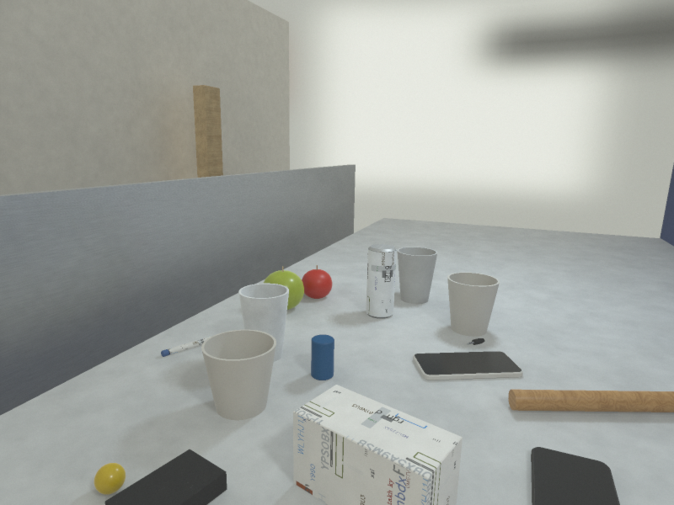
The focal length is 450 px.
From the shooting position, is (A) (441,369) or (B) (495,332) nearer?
(A) (441,369)

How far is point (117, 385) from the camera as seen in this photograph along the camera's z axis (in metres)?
0.598

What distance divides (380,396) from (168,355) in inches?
12.95

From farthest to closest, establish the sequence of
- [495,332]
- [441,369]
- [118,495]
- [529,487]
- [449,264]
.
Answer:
[449,264]
[495,332]
[441,369]
[529,487]
[118,495]

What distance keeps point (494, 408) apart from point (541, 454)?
0.097m

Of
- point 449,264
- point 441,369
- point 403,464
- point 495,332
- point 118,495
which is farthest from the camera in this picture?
point 449,264

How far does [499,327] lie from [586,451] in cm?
34.3

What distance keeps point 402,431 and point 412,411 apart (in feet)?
0.572

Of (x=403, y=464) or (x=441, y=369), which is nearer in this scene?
(x=403, y=464)

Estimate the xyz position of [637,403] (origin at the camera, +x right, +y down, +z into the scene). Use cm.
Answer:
(36.4, 18.3, 54.7)

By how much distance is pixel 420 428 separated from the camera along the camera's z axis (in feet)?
1.280

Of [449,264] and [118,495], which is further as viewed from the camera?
[449,264]

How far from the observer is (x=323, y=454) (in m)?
0.397

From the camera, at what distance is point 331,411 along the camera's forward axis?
41.4 cm

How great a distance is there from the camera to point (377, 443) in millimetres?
369

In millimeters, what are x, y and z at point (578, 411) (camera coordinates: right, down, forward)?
(298, 197, 558)

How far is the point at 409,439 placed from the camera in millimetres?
375

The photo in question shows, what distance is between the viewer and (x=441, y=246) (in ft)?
4.902

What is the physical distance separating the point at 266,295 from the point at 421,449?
39.5 cm

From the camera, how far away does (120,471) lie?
412mm

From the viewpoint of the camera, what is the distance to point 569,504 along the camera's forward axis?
40.1 cm

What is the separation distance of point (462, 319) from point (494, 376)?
0.499 feet

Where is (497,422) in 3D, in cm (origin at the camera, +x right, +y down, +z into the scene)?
(19.0, 20.1, 53.4)
